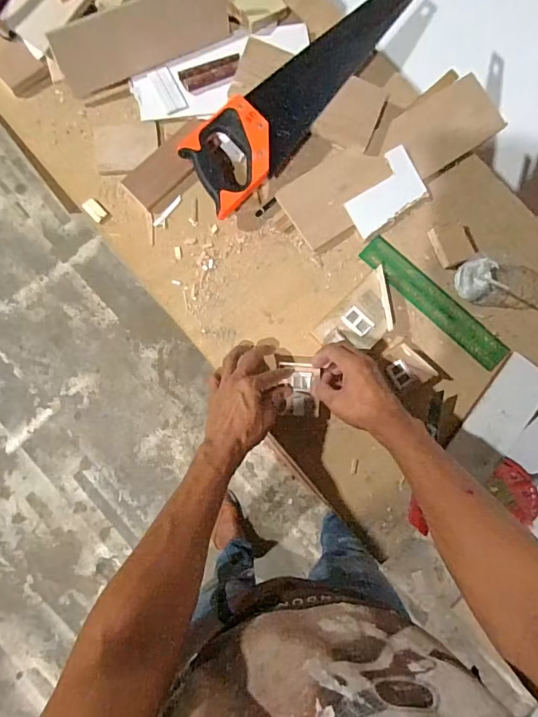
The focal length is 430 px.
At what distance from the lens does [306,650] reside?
1.093 ft

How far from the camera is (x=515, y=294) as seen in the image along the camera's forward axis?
2.211 ft

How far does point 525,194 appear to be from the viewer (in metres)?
1.016

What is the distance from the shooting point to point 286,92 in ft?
2.137

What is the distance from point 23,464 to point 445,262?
1.345 m

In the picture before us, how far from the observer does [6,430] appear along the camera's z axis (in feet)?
4.503

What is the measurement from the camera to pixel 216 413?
1.751 ft

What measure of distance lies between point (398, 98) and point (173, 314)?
50.3 centimetres

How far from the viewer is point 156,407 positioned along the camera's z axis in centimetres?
141.6

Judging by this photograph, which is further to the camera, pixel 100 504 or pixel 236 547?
pixel 100 504

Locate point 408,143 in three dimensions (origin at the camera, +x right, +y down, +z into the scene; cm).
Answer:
(22.0, -33.9, 68.8)

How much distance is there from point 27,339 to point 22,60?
0.975 m

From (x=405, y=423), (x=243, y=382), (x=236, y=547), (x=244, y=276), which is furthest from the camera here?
(x=236, y=547)

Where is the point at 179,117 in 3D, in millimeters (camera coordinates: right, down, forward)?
(-136, -364, 661)

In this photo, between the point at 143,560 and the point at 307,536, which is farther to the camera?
the point at 307,536

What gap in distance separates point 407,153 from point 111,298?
108.9 cm

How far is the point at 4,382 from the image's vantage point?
1.410m

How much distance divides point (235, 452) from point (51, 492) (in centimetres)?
112.7

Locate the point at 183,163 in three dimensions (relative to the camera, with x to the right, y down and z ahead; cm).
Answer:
(-12.7, -28.9, 64.6)

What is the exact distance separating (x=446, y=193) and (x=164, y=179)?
0.440 metres

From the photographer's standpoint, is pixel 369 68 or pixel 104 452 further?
pixel 104 452

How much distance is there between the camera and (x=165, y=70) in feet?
2.153

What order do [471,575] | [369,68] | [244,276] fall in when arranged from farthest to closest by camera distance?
1. [369,68]
2. [244,276]
3. [471,575]
